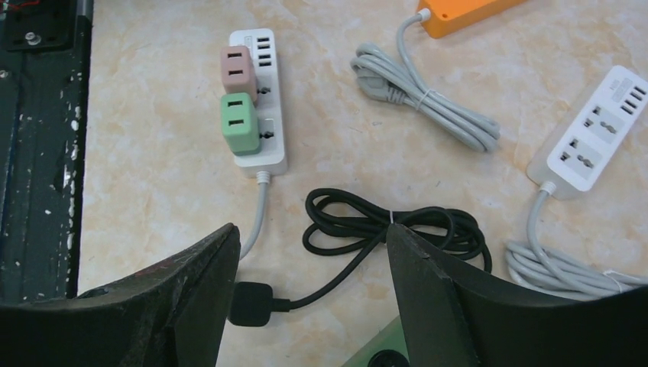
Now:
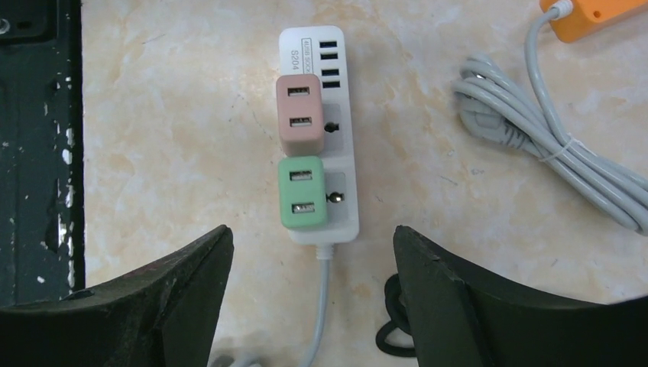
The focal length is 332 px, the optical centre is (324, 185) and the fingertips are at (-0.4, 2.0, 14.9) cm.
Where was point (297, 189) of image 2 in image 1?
[232, 112]
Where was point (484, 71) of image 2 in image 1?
[370, 50]
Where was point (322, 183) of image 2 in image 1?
[252, 114]
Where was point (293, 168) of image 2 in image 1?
[230, 100]
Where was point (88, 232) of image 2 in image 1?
[86, 177]
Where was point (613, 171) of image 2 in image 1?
[467, 112]
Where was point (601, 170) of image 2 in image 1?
[456, 110]
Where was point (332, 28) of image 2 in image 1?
[266, 30]
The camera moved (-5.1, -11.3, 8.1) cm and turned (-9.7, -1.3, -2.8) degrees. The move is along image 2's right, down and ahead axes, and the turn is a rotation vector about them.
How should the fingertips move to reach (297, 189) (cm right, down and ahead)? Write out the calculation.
Same point in image 1: (232, 112)
Lens distortion: small
With the camera's turn undone = (232, 112) rotated by (9.7, 1.3, 2.8) degrees = (241, 46)
Shift in y = 46 − 189 = -143 px
Pixels from centre = 46 − 185 = -139 px
Depth = (focal length × move down − pixels from centre × move ahead) / shift = (332 × (-11.3) − (-139) × 8.1) / (-143) = (-3751.6 − (-1125.9)) / (-143) = -2625.7 / (-143) = 18.4 cm
Right of the camera = (x − centre x) × depth / focal length = (297 − 324) × 18.4 / 332 = -1.5 cm
Down from the camera = (y − centre y) × depth / focal length = (189 − 185) × 18.4 / 332 = 0.2 cm
From the fingertips = (right, down, depth) − fingertips = (-1.5, 0.2, 18.4) − (-0.4, 2.0, 14.9) = (-1.1, -1.8, 3.5) cm
If I closed now, would that point be between the fingertips? no
